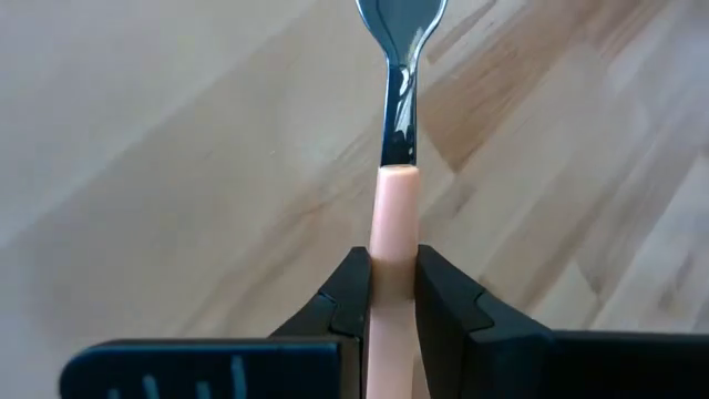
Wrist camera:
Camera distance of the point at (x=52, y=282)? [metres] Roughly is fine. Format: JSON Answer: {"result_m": 0.10}
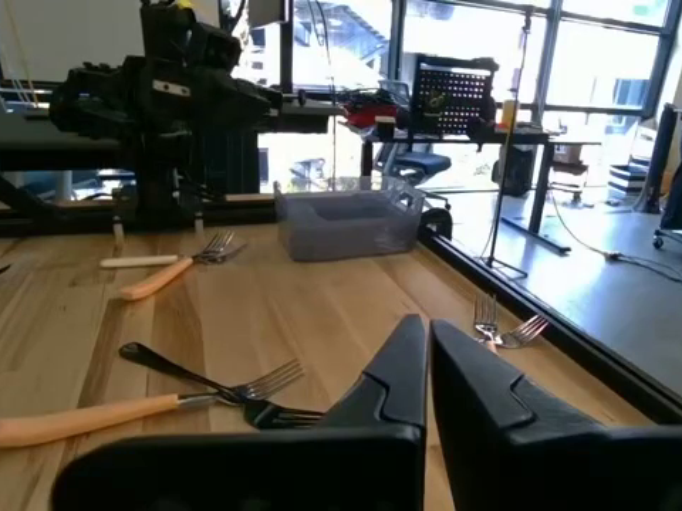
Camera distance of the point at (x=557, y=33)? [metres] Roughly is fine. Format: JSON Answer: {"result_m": 3.97}
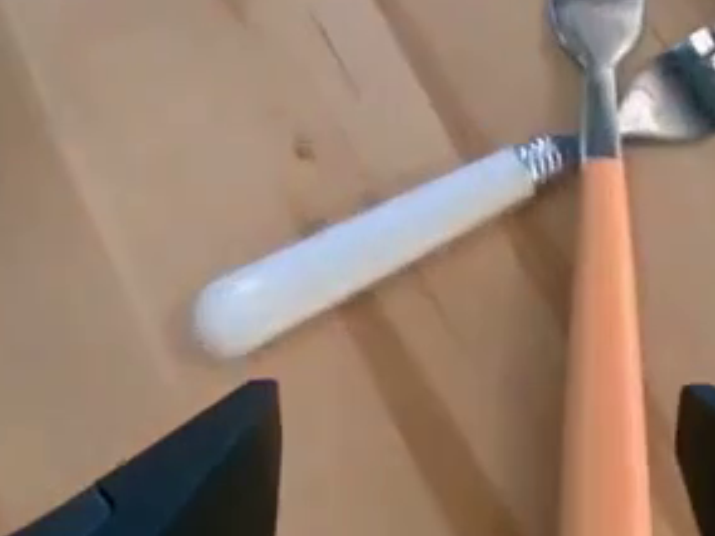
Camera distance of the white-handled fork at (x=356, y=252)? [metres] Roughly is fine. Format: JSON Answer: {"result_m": 0.19}
